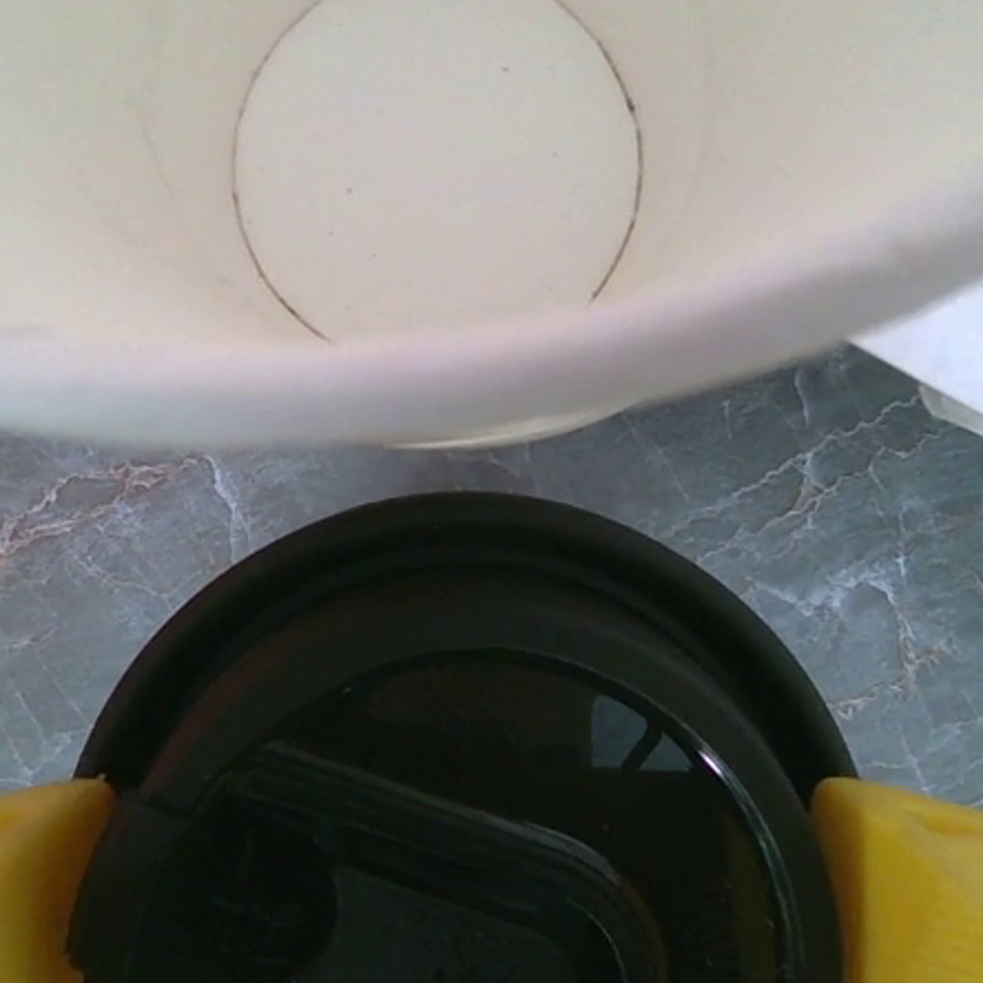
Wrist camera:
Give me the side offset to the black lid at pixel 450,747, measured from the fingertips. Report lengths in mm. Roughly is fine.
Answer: left by 1 mm
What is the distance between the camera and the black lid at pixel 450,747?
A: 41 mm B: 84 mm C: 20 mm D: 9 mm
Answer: B
